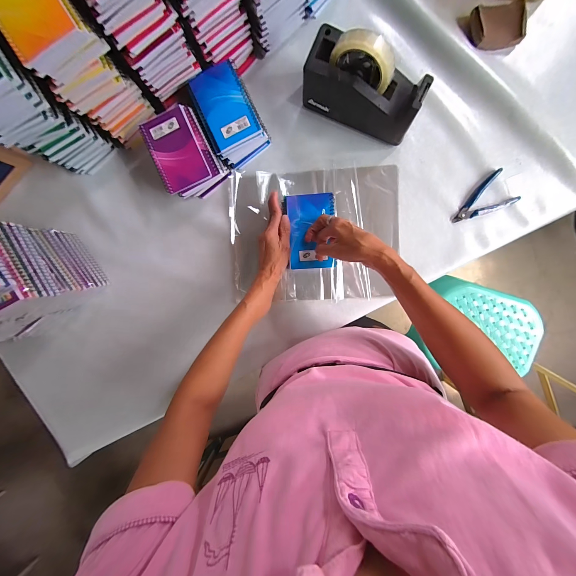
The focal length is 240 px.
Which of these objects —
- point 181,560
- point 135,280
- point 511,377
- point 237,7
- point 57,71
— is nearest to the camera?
point 181,560

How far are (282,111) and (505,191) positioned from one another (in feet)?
1.502

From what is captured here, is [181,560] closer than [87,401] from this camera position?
Yes

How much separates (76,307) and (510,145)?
0.919 metres

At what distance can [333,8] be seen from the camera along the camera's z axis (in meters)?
0.478

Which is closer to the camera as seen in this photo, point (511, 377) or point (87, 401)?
point (511, 377)

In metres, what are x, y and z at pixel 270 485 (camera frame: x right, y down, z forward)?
(-0.012, 0.135, 0.167)

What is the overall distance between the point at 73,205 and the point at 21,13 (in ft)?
1.000

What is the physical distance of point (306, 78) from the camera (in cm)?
42.5

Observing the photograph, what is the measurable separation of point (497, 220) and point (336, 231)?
14.05 inches

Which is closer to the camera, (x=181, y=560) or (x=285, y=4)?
(x=181, y=560)

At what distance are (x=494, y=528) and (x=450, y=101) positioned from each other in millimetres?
624

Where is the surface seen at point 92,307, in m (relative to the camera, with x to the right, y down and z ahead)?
(-0.417, 0.041, 0.521)

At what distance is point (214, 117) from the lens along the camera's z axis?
0.437 metres

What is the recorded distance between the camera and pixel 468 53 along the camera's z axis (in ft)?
1.468

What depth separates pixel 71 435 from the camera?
57.4 cm

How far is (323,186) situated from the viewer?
48.6 centimetres

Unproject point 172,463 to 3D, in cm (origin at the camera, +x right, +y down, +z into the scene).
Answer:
(-11.0, 16.8, 23.4)

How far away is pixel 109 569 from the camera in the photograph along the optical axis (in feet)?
0.508

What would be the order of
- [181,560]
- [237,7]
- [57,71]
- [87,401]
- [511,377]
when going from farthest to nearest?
[87,401] > [237,7] > [57,71] > [511,377] > [181,560]

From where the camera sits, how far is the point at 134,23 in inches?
13.43

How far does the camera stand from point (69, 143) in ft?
1.471

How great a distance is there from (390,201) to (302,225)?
0.189 m
